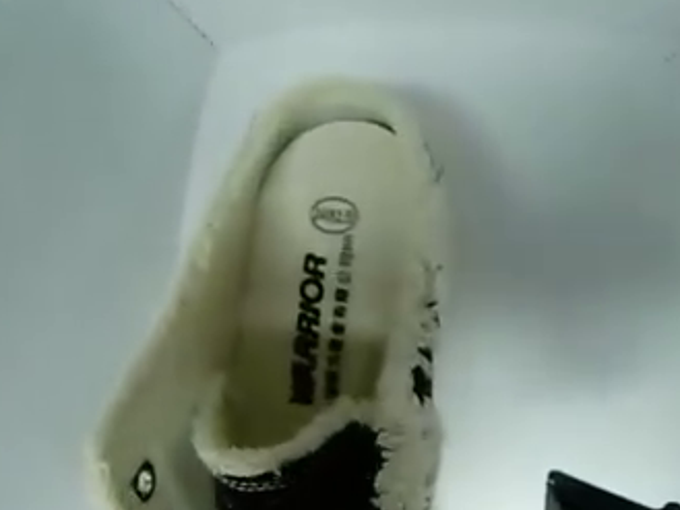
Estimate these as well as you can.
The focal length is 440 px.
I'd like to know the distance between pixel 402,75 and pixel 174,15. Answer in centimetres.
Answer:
about 11.4 centimeters
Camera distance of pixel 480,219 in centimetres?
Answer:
about 15.9 centimeters
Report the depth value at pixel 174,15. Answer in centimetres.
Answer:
about 17.6 centimeters
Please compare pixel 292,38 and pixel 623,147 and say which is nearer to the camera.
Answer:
pixel 623,147
